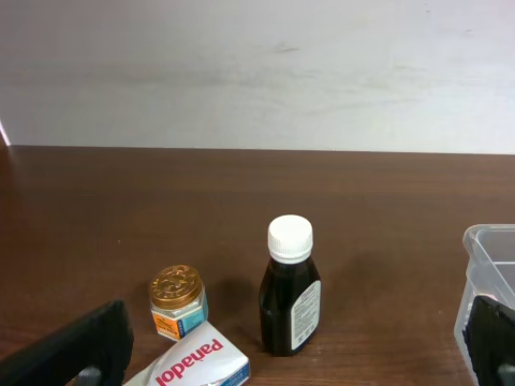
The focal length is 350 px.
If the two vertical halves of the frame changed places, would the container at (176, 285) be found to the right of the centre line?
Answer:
yes
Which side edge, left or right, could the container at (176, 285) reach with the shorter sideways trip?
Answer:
left
